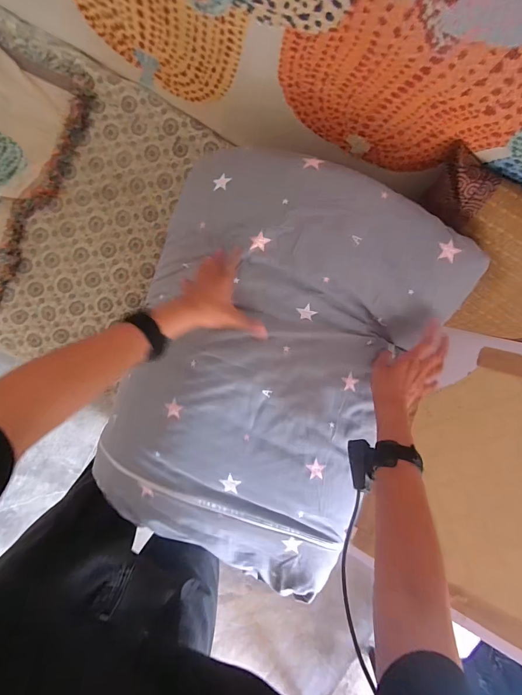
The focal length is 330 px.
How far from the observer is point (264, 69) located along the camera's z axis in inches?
24.11

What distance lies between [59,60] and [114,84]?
0.110 metres

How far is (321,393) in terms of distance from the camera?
518 millimetres

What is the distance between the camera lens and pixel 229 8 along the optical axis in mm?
461

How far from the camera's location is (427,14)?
0.352 m

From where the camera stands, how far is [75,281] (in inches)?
28.45

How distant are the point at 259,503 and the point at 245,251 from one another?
1.290ft

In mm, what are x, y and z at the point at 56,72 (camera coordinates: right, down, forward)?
(-414, -558, 662)

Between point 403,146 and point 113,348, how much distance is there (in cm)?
55.1

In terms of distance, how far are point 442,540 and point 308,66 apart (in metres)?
0.909

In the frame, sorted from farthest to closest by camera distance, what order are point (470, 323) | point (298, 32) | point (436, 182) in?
point (470, 323) > point (436, 182) > point (298, 32)

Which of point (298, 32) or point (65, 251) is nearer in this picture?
point (298, 32)

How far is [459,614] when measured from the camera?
664mm

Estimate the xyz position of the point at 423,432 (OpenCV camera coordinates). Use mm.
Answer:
(365, 191, 733)

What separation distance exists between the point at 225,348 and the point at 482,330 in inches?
21.48

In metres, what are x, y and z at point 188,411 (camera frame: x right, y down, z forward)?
(-0.111, 0.100, 0.502)

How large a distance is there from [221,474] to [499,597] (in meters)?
0.614

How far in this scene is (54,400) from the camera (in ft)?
1.024

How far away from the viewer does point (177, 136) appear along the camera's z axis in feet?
2.290

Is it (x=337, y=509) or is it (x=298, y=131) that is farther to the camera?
(x=298, y=131)

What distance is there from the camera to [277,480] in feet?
1.661

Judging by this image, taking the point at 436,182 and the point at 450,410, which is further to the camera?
the point at 450,410

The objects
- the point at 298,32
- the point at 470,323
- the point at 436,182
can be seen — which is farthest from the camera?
the point at 470,323
